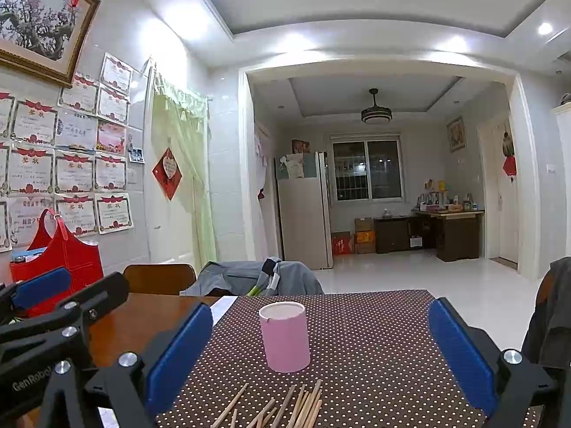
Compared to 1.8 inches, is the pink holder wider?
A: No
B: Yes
B: Yes

